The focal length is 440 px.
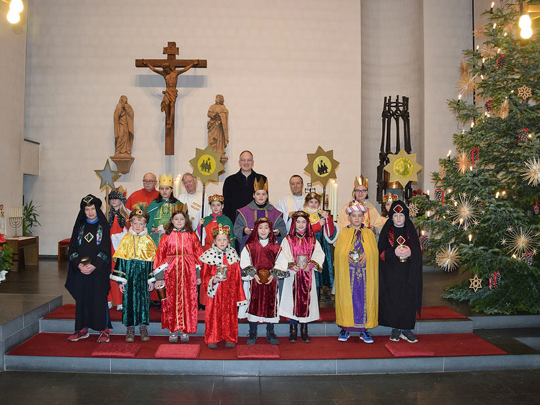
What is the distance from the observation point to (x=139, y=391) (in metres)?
4.12

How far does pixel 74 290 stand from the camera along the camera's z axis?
5035 millimetres

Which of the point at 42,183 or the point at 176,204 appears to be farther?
the point at 42,183

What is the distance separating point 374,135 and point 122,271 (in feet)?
27.7

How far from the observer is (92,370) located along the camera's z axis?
14.9ft

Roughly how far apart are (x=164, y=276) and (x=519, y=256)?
4650 millimetres

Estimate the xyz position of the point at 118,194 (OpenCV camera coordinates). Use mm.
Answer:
(-2003, -100, 5804)

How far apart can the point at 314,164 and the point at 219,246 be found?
2073 millimetres

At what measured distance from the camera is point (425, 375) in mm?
4535

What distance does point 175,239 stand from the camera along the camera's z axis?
4.92 metres

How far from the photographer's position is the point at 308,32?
422 inches

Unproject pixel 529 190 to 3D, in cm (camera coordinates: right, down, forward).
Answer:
(364, -17, 614)

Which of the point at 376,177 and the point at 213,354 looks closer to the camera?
the point at 213,354

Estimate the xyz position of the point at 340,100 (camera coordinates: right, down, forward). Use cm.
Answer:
(172, -249, 1069)

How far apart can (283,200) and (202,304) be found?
5.97ft

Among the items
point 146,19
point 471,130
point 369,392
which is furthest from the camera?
point 146,19

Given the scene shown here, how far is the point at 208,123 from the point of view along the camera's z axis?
10.2 meters

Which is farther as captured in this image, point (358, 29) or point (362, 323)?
point (358, 29)

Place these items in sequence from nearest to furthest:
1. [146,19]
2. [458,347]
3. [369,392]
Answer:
[369,392], [458,347], [146,19]

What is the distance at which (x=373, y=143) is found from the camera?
38.0ft

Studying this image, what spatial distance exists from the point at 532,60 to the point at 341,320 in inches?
179

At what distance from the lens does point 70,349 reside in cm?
478

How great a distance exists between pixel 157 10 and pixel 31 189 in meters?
5.24
